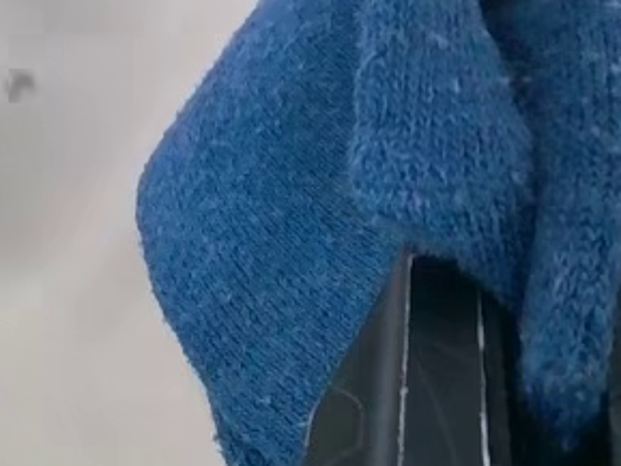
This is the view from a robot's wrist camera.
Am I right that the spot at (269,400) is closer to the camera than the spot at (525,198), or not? no
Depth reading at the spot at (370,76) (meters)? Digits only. 0.076
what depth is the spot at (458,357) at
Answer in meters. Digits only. 0.065
